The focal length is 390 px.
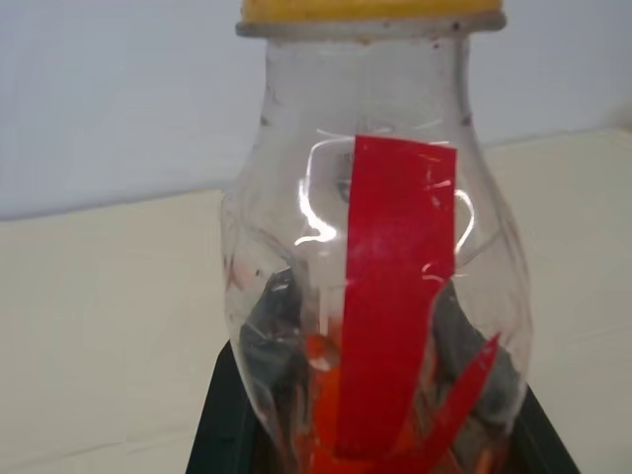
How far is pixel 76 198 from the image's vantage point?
1.627ft

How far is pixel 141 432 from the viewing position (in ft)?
0.73

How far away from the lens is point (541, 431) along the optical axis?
2.51 inches

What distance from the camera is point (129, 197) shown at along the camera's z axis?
0.51 meters

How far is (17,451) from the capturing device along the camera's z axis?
8.66 inches

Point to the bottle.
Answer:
(395,295)

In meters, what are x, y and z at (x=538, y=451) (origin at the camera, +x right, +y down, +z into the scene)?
(0.035, 0.033, 0.060)

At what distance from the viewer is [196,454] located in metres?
0.06

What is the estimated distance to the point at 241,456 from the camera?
55mm

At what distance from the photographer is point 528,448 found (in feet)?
0.19
